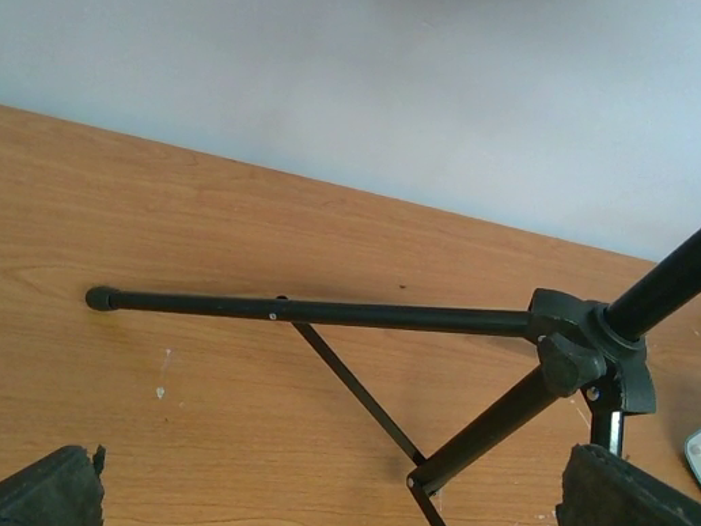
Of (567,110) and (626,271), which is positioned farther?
(626,271)

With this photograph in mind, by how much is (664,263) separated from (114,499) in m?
0.31

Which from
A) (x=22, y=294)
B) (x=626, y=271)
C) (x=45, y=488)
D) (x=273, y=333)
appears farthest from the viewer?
(x=626, y=271)

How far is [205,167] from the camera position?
0.54m

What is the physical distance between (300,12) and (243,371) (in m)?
0.31

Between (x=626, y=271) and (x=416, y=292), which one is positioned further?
(x=626, y=271)

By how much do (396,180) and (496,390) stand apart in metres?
0.27

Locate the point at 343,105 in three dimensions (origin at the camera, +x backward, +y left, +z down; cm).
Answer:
(-54.5, 0.8, -15.9)

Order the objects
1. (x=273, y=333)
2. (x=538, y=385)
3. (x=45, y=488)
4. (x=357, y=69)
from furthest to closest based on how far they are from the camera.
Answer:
1. (x=357, y=69)
2. (x=273, y=333)
3. (x=538, y=385)
4. (x=45, y=488)

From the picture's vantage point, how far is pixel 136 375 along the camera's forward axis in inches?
14.06

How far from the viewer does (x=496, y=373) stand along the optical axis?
0.51 meters

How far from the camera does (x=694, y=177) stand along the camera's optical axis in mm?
699

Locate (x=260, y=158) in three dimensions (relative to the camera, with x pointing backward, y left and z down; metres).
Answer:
(-0.575, 0.098, -0.113)

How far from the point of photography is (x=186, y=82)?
1.644 feet

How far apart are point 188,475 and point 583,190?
22.80 inches

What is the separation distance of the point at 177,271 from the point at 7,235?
0.13 meters

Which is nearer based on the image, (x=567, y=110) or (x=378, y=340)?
(x=378, y=340)

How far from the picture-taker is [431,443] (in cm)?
42.1

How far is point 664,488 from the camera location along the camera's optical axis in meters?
0.07

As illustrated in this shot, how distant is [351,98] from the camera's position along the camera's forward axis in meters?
0.54

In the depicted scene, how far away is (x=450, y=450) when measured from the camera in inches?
12.84

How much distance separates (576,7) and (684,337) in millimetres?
435

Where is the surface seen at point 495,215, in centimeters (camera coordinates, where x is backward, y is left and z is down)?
(-69.3, -18.4, -6.0)
